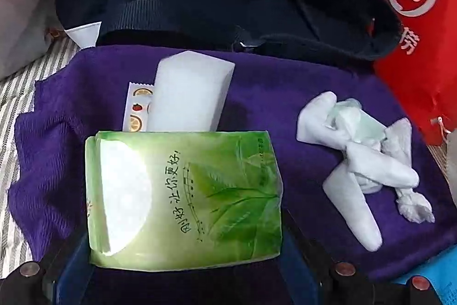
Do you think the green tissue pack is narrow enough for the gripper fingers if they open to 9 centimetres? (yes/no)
yes

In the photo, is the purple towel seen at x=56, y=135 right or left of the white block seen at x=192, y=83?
left

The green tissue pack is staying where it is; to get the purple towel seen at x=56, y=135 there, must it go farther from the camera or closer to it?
closer

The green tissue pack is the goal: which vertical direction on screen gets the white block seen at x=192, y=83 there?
down

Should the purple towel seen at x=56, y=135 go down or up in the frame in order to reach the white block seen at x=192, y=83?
up

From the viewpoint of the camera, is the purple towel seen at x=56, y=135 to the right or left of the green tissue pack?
left

